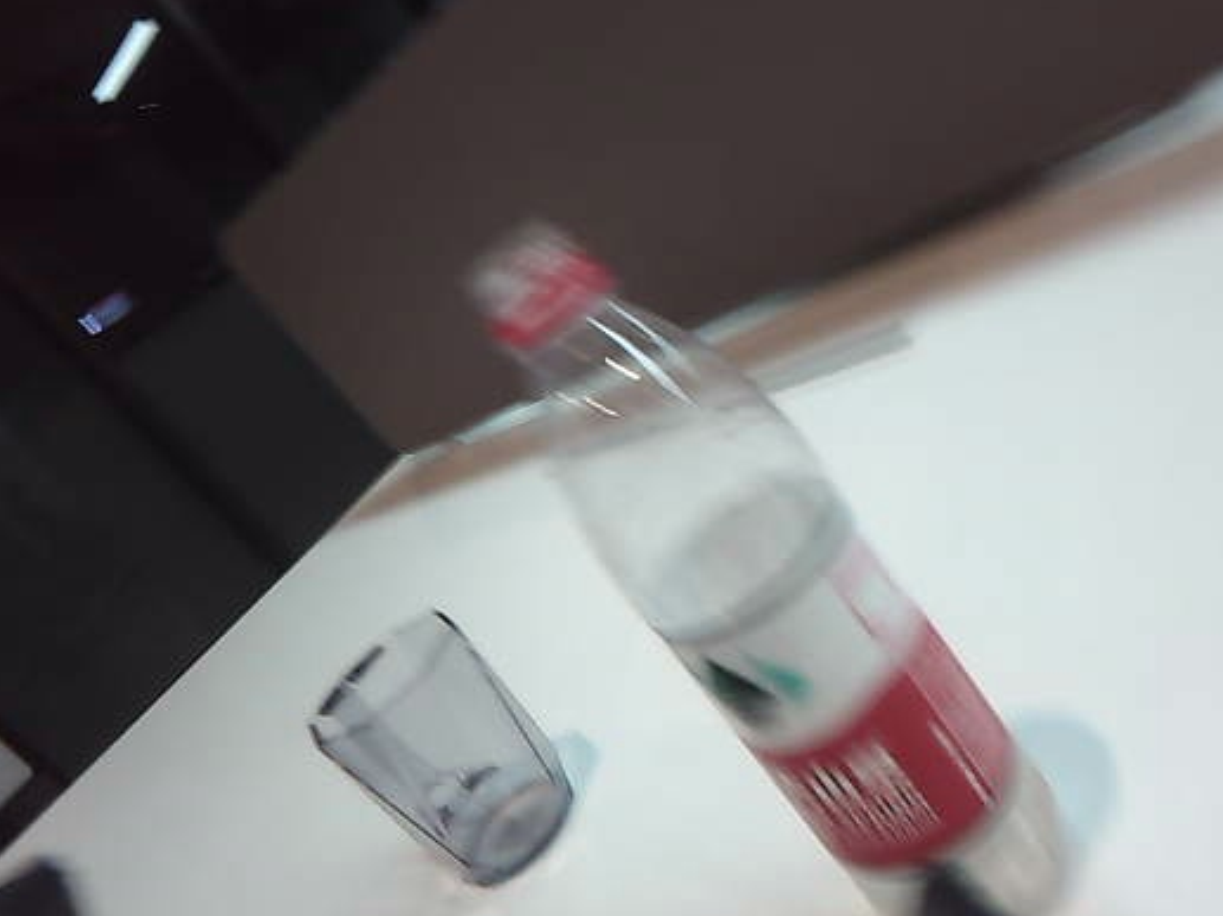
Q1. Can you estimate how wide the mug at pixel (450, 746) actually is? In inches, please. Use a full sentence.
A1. A gripper closing on the mug at pixel (450, 746) needs an opening of about 2.8 inches.

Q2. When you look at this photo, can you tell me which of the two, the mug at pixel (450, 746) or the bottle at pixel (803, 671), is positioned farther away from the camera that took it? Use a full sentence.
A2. When the mug at pixel (450, 746) and the bottle at pixel (803, 671) are compared by camera distance, the farther is the mug.

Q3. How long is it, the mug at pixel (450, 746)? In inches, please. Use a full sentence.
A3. The estimate for the length of the mug at pixel (450, 746) is 5.0 inches.

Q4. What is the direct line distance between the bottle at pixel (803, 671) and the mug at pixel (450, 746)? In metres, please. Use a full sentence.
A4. The 3D distance between the bottle at pixel (803, 671) and the mug at pixel (450, 746) comes to 0.233 metres.

